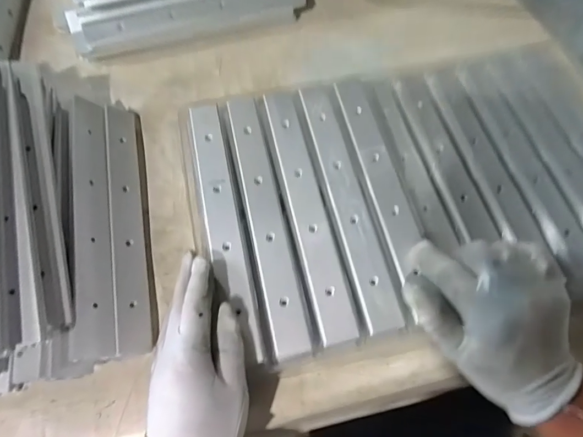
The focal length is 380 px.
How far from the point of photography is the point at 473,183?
0.368 m

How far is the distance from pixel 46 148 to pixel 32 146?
0.040ft

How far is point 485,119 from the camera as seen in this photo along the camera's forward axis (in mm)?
398

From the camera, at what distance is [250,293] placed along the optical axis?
0.316 metres

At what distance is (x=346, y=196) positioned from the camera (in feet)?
1.155

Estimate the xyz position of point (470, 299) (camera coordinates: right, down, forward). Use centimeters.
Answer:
(13.0, 5.9, 26.5)

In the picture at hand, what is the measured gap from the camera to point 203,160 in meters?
0.373

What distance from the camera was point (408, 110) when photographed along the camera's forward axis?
405 millimetres

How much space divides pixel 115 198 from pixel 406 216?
0.274m

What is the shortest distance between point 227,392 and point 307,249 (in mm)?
131

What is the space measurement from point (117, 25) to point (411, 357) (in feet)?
1.525

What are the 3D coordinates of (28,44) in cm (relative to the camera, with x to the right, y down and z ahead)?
(-30.9, -20.4, 47.9)

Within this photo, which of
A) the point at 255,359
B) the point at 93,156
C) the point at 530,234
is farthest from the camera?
the point at 93,156

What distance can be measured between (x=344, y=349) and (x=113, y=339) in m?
0.192

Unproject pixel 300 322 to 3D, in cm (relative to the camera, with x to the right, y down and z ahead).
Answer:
(0.8, 8.6, 30.5)

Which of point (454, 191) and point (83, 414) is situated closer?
point (83, 414)

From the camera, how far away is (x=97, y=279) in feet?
1.065

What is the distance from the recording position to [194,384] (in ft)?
0.827

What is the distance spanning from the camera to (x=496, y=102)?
407 mm

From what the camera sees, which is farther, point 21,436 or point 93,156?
point 93,156

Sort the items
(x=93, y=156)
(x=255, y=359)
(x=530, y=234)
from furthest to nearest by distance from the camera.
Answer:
(x=93, y=156)
(x=530, y=234)
(x=255, y=359)

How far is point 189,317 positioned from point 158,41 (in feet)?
1.133

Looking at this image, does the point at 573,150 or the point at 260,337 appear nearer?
the point at 260,337
